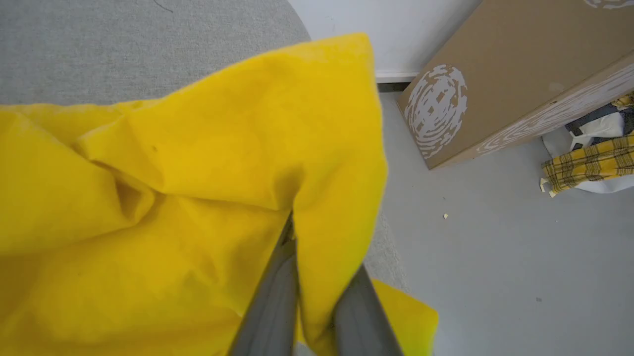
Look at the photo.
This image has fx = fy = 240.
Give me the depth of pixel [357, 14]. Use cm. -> 50.4
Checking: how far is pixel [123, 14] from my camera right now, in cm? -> 20.5
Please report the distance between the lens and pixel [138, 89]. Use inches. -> 6.8
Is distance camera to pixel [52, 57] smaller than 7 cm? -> No
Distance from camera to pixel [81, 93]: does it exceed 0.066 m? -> Yes
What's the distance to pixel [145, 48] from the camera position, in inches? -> 7.6
